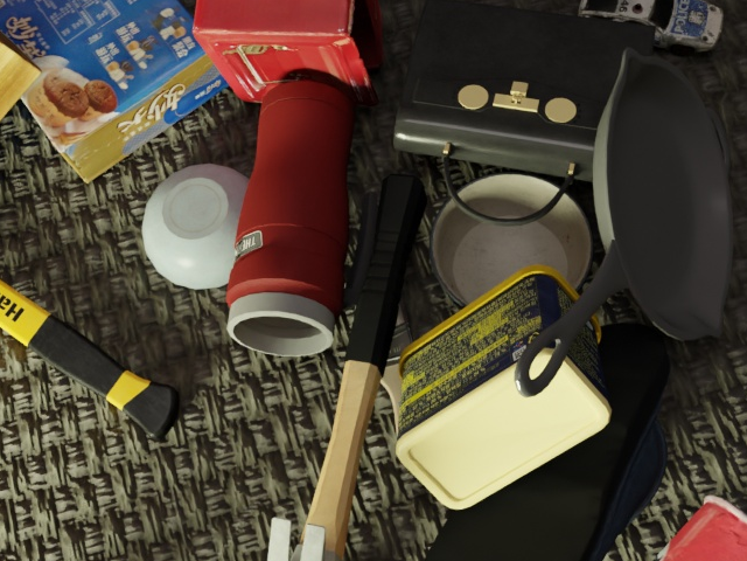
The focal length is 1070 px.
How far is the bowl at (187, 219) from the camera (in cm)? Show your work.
Edges: (194, 165), (194, 290)
Actual size across the line of sight ≈ 9.9 cm
Apparent size = 290 − 165 = 125 px
Distance from the camera = focal length × actual size / apparent size = 1070 × 9.9 / 125 = 84.7 cm
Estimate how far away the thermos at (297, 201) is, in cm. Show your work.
Edges: (303, 78), (280, 356)
Actual size across the line of sight ≈ 21.1 cm
Apparent size = √((303 − 280)² + (356 − 78)²) = 279 px
Distance from the camera = focal length × actual size / apparent size = 1070 × 21.1 / 279 = 80.9 cm
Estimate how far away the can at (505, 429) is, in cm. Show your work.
Edges: (396, 457), (599, 326)
Actual size across the line of sight ≈ 15.7 cm
Apparent size = √((599 − 396)² + (457 − 326)²) = 242 px
Distance from the camera = focal length × actual size / apparent size = 1070 × 15.7 / 242 = 69.4 cm
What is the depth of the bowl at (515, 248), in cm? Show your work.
Edges: (431, 239), (592, 239)
Actual size across the line of sight ≈ 11.9 cm
Apparent size = 592 − 431 = 161 px
Distance from the camera = focal length × actual size / apparent size = 1070 × 11.9 / 161 = 79.1 cm
